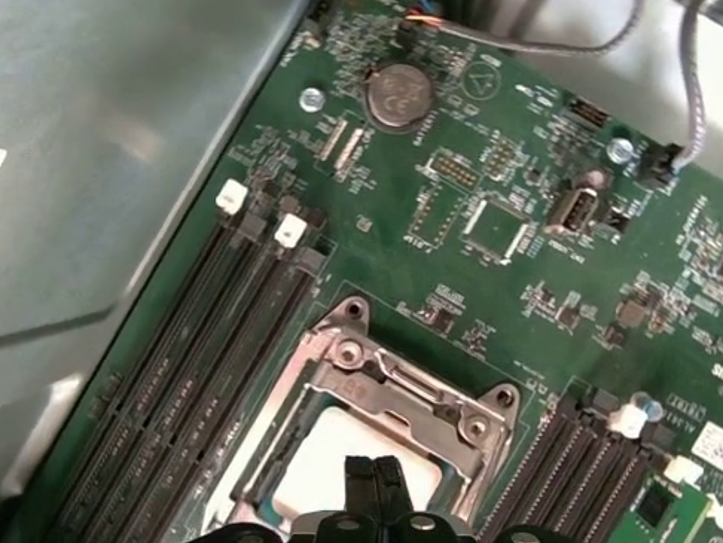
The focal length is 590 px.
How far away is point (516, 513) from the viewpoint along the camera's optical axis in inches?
7.55

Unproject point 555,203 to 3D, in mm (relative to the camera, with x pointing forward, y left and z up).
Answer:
(193, -63, 22)

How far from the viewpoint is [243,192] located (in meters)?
0.174

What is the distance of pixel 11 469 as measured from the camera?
0.604 feet

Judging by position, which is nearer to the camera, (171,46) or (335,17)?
(171,46)

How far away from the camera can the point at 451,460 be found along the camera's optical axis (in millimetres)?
187

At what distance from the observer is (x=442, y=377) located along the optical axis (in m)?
0.194

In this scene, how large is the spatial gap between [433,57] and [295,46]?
0.149ft

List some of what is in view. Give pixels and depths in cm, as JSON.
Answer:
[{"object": "grey cover plate", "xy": [417, 396], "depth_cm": 18.9}, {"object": "chip", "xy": [313, 476], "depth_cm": 18.6}]

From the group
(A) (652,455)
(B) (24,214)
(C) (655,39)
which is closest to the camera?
(B) (24,214)

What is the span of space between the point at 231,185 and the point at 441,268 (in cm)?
7.2

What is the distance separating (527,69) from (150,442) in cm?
17.3

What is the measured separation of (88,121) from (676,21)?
0.198 metres

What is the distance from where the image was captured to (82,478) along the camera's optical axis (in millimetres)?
191

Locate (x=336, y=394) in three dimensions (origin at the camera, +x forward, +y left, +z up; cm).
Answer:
(18.5, 0.8, -3.8)

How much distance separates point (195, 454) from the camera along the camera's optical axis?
0.189 metres

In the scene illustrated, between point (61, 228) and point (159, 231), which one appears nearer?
point (61, 228)

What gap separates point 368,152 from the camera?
0.191 m
